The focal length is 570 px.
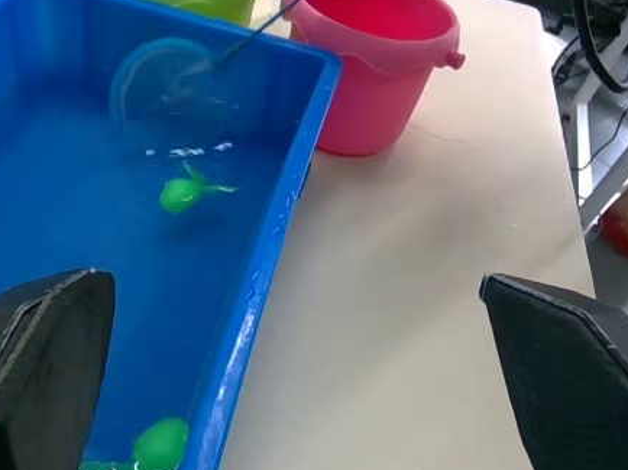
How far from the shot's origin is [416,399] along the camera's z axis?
26.3cm

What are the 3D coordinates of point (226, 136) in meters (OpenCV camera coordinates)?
(-0.054, -0.059, 0.348)

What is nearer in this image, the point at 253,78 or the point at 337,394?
the point at 337,394

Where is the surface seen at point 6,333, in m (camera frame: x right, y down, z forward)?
(-0.035, 0.011, 0.062)

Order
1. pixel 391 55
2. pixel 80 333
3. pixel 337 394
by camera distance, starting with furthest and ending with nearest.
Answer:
pixel 391 55 > pixel 337 394 > pixel 80 333

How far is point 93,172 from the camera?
1.002ft

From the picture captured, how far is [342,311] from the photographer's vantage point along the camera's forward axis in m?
0.289

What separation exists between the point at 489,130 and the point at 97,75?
29.2 cm

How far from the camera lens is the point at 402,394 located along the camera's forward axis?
263mm

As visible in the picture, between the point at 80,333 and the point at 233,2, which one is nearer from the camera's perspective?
the point at 80,333

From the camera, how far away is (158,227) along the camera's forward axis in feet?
0.934

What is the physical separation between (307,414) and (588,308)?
0.185m

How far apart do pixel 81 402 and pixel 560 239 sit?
0.363 m

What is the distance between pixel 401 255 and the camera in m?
0.332

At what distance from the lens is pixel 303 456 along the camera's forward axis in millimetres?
229

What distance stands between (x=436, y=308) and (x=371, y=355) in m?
0.054

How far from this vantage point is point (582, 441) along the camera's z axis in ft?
0.229

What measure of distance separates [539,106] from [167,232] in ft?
1.209

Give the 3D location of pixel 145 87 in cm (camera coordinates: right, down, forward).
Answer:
(-10.1, -8.8, 34.0)

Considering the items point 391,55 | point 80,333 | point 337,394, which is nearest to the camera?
point 80,333

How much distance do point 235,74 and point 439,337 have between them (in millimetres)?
182

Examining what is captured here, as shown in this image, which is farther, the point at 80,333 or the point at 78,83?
the point at 78,83

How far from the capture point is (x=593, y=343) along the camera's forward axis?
0.069m
